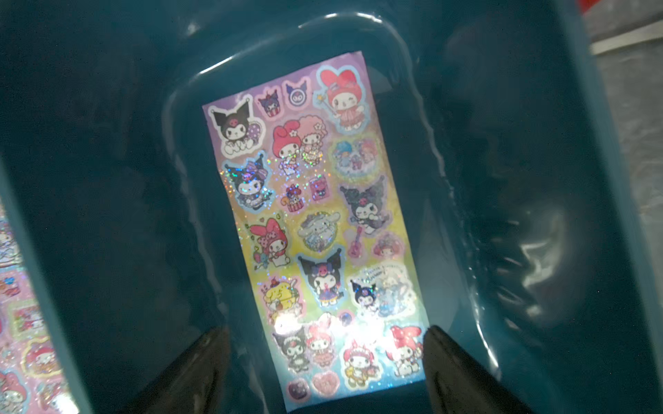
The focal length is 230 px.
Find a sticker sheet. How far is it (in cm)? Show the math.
Pixel: (300, 151)
Edges: (281, 77), (362, 393)
Span in pixels = √((362 − 281)² + (393 − 77)²) = 326 px
Actual span ≈ 16.2 cm
Distance from the camera = focal length × actual span / span in pixels = 230 × 16.2 / 326 = 11.4 cm
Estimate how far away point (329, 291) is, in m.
0.123
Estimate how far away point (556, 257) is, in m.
0.076
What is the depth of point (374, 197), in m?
0.120
